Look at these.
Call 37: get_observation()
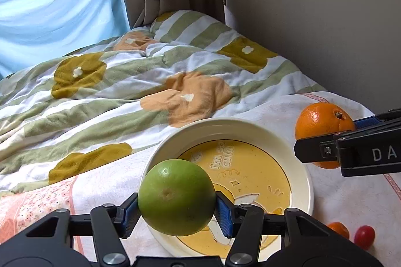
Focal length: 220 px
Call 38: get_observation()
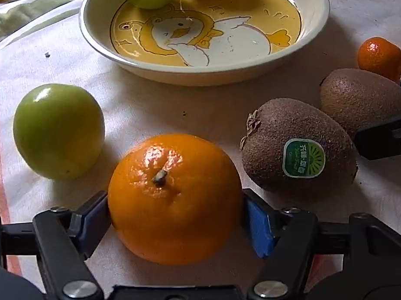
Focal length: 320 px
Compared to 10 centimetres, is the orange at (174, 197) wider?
Nope
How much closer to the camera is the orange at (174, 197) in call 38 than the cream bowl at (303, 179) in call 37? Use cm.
10.5 centimetres
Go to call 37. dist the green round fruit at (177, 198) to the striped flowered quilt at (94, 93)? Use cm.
69.2 centimetres
